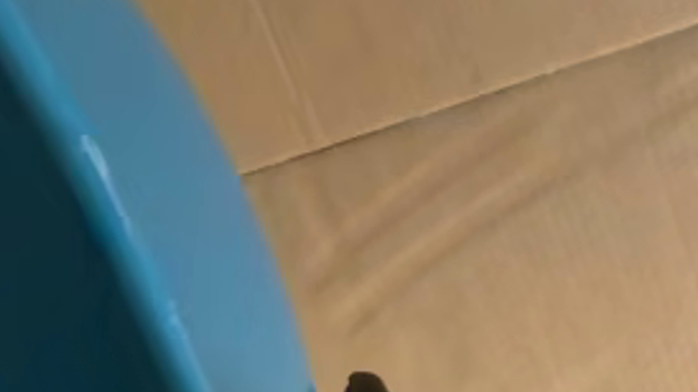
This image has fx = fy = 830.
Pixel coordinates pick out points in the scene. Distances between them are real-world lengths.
How far from the spot at pixel [256, 72] is the spot at pixel [694, 75]? Answer: 22.4 centimetres
How far from the spot at pixel [457, 166] is the spot at pixel [686, 151]? Answer: 11.4 centimetres
How far from the spot at pixel [625, 113] is the spot at pixel [322, 29]? Answer: 16.1 centimetres
Tell me if the spot at pixel [686, 151] is beyond 50 centimetres from the camera. Yes or no? Answer: no
